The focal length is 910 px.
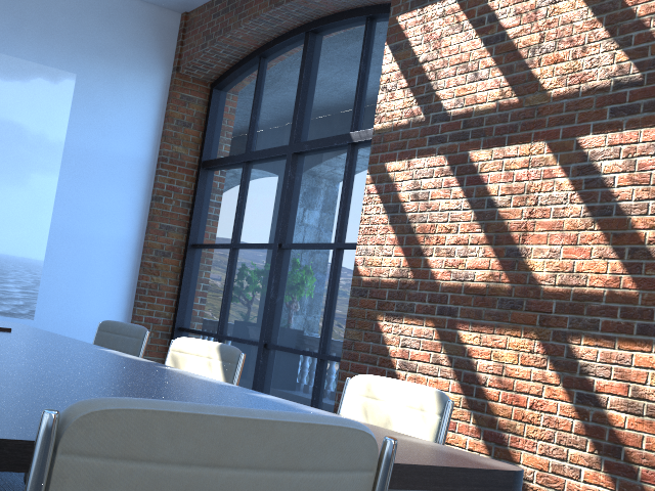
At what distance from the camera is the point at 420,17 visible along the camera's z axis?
5645 millimetres

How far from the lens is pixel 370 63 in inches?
272

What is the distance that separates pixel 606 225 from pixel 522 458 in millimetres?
1165

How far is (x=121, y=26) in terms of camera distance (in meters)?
8.78

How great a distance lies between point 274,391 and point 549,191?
137 inches

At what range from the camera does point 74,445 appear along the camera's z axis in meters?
1.14

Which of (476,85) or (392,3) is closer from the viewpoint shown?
(476,85)

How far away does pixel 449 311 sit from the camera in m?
4.94

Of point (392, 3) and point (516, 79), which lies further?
point (392, 3)

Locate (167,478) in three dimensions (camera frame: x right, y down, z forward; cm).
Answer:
(-21, 31, 119)

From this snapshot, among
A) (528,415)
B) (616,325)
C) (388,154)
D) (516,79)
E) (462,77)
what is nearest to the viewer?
(616,325)

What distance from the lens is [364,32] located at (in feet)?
22.9

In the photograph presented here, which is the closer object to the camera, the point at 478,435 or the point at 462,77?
the point at 478,435

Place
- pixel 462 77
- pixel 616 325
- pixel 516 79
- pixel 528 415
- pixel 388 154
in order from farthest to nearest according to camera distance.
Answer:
pixel 388 154 > pixel 462 77 > pixel 516 79 > pixel 528 415 > pixel 616 325

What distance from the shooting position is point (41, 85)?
8357 millimetres

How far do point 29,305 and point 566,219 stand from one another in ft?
18.3

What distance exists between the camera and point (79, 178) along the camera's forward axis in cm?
855

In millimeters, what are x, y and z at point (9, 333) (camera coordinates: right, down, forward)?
(-1533, 427, 4326)

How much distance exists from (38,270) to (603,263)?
5.76 metres

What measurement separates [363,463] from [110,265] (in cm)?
765

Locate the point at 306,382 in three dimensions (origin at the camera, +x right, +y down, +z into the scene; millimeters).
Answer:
(-161, 1039, 6904)

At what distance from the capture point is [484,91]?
16.5 ft

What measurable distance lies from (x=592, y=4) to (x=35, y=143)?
5571 mm
